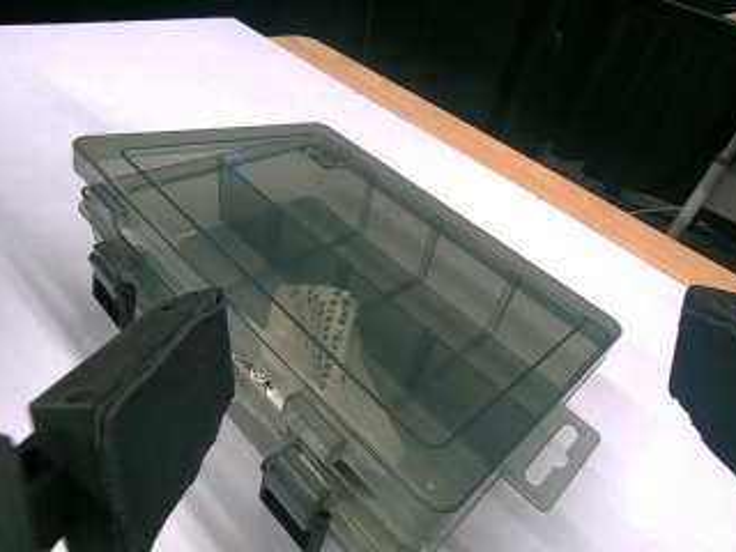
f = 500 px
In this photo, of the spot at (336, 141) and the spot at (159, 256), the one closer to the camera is the spot at (159, 256).
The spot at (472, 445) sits 13.3cm from the camera.
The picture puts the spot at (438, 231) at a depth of 25.3cm.
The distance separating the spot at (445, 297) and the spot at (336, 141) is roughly 10.6cm.
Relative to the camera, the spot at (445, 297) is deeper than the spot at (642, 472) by 6.0cm.
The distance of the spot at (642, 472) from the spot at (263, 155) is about 23.6cm.
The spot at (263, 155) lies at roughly 26.8cm from the camera.
